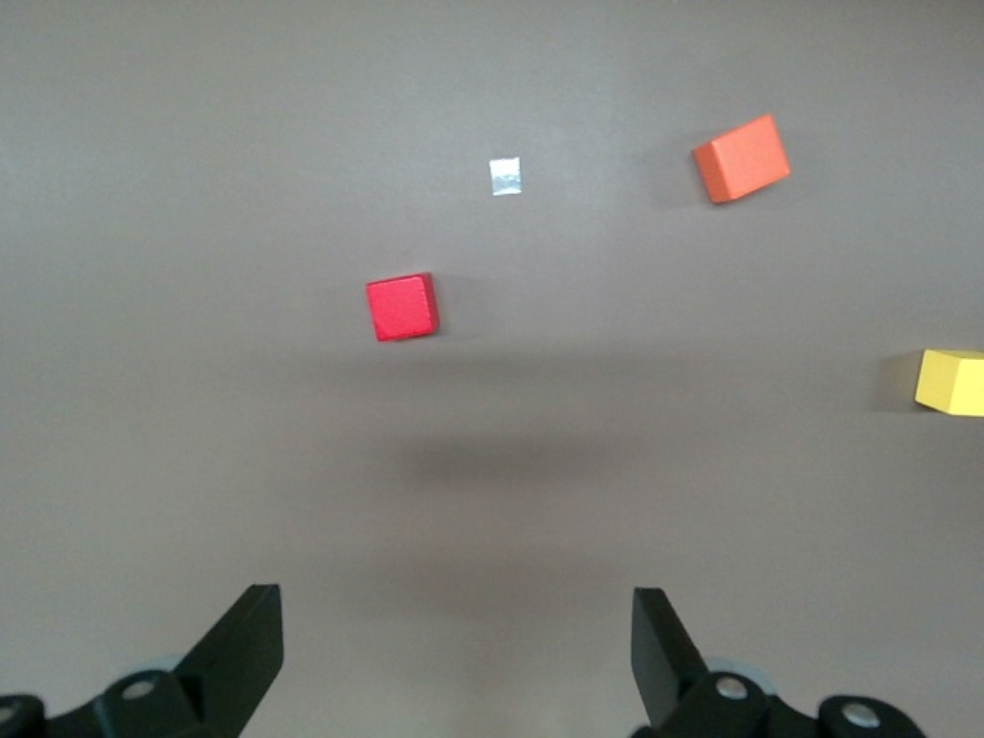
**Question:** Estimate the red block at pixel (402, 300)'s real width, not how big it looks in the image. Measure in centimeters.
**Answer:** 5.3

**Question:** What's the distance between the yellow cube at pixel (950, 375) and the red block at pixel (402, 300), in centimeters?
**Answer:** 47.3

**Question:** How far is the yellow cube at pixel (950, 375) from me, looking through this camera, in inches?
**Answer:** 20.0

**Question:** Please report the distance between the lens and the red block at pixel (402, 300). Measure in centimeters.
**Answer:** 48.6

